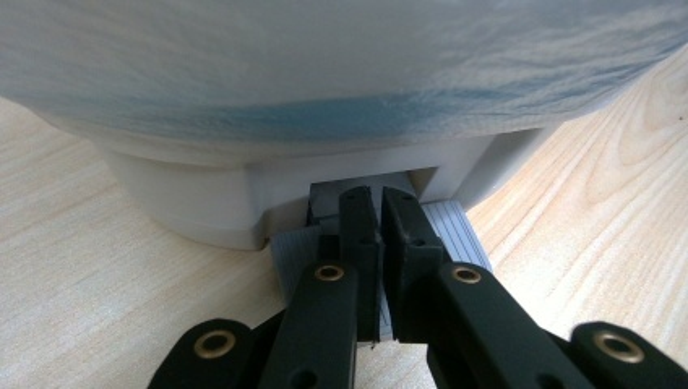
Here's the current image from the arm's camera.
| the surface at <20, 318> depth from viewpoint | 9.8 cm |
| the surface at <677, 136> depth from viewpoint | 19.1 cm |
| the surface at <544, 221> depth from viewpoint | 14.4 cm |
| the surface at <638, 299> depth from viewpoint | 12.9 cm |
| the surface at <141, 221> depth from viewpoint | 11.9 cm |
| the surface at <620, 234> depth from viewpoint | 14.5 cm |
